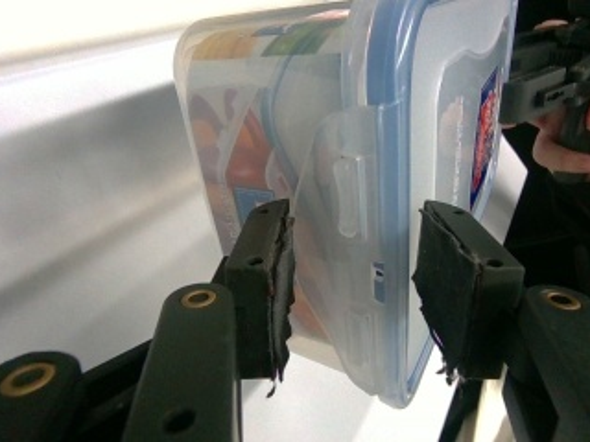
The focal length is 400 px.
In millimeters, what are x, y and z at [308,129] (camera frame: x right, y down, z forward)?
(4, -23, 103)

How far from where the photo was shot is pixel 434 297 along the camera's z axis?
93 millimetres

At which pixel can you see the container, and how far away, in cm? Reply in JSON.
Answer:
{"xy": [371, 139], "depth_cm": 8.8}

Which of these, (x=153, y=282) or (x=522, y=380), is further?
(x=153, y=282)

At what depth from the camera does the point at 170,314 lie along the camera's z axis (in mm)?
67

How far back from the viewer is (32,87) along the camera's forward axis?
0.183m

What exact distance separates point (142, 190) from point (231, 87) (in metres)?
0.092

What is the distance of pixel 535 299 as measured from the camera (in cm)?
6.9

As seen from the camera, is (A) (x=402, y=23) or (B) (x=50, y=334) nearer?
(A) (x=402, y=23)

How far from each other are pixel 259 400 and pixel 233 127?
0.396 feet

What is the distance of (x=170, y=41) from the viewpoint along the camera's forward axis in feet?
0.771

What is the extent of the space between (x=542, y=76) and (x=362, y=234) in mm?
179

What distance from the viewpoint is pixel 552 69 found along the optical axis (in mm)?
215

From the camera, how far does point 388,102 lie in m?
0.084

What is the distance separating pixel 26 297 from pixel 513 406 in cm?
15.8

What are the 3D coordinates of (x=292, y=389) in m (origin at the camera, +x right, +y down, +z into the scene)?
(-0.001, 0.080, 0.189)

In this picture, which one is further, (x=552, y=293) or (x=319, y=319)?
(x=319, y=319)

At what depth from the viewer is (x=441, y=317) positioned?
0.291ft
